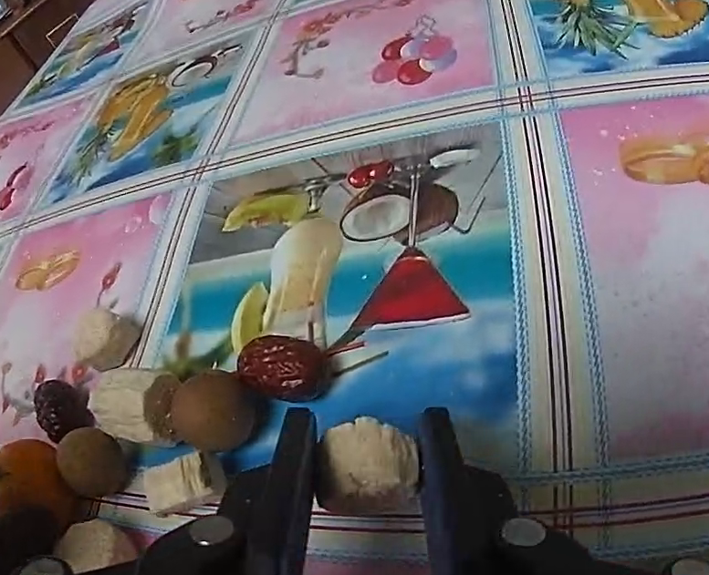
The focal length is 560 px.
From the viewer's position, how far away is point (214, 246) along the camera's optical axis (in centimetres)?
21.3

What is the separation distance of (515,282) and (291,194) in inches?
3.79

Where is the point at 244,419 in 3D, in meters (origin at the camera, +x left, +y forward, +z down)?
(0.030, 0.147, 0.036)

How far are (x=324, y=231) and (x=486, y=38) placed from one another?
12.1 centimetres

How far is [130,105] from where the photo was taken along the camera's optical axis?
0.335 metres

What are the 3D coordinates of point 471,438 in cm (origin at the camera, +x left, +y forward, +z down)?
(-2.9, 13.5, 3.8)

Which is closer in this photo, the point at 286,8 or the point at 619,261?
the point at 619,261

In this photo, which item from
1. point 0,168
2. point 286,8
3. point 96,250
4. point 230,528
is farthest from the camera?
point 0,168

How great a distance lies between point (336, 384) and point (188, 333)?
0.065 m

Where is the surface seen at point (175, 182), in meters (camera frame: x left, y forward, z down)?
(0.084, 0.251, -0.049)

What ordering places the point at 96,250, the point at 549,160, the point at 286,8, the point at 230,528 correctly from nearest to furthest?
1. the point at 230,528
2. the point at 549,160
3. the point at 96,250
4. the point at 286,8

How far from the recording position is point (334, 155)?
218 mm

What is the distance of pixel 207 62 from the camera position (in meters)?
0.327

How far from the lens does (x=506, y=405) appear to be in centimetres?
13.6

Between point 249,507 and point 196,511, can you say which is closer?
point 249,507

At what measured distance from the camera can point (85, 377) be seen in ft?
0.657

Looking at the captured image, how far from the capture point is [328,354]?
0.165 m

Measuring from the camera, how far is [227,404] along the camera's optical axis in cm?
14.5

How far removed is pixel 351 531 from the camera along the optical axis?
0.131 m

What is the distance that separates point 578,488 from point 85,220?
0.257 m

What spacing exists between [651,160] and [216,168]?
7.08 inches

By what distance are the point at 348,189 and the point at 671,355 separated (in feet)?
0.410

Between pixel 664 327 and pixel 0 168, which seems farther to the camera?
pixel 0 168
